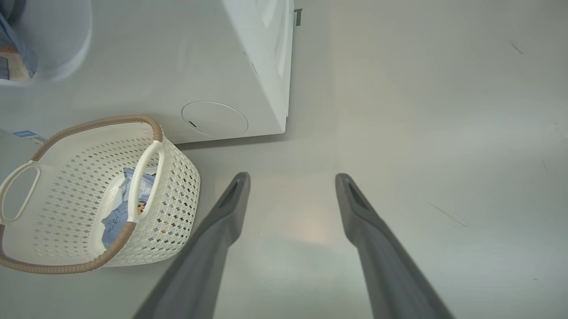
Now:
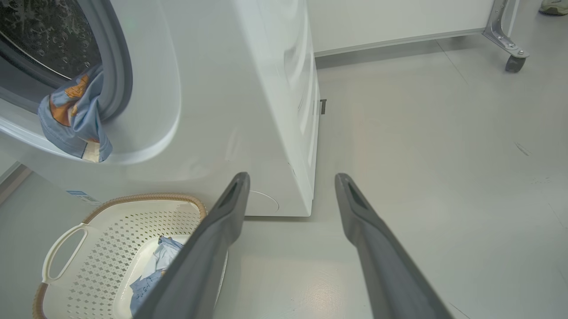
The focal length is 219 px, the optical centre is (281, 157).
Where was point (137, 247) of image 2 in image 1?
[105, 185]
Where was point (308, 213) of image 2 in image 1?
[282, 130]
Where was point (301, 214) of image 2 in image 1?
[274, 131]
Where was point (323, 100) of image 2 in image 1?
[298, 10]
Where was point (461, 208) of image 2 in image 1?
[447, 111]
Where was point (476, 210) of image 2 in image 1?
[463, 111]
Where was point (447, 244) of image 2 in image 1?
[429, 147]
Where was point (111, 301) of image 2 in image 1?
[85, 239]
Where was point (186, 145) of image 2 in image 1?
[113, 40]
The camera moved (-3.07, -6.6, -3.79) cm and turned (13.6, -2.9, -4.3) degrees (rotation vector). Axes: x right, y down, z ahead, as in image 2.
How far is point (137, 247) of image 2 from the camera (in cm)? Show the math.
Match in image 1: (105, 185)
Lens distortion: small
Corrected for the turn = (105, 185) rotated by (-13.6, 2.9, 4.3) degrees = (110, 225)
Shift in x = 110 - 137 = -27 px
Pixels from centre = 110 - 281 = -171 px
Depth = (focal length · move right - pixels from centre · move ahead) / shift = (219 · (-3.07) - (-171) · (-3.79)) / (-27) = (-672.33 - 648.09) / (-27) = -1320.42 / (-27) = 48.9 cm
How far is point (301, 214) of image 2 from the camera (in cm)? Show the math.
Match in image 1: (274, 131)
Lens distortion: small
Corrected for the turn = (274, 131) rotated by (-13.6, 2.9, 4.3) degrees = (285, 183)
Shift in y = 183 - 214 = -31 px
Pixels from centre = 183 - 157 = 26 px
Depth = (focal length · move down - pixels from centre · move ahead) / shift = (219 · (-6.6) - 26 · (-3.79)) / (-31) = (-1445.4 - (-98.54)) / (-31) = -1346.86 / (-31) = 43.4 cm
